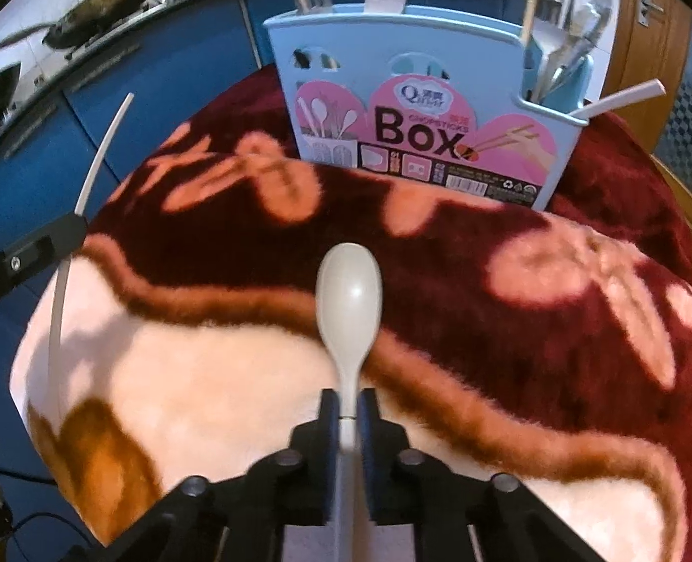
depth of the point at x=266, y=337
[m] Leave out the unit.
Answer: 0.140
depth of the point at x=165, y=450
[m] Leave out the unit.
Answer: 0.112
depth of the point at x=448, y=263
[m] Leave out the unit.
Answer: 0.150
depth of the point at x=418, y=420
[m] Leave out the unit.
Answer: 0.111
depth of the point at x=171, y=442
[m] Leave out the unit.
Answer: 0.114
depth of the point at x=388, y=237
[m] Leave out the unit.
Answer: 0.163
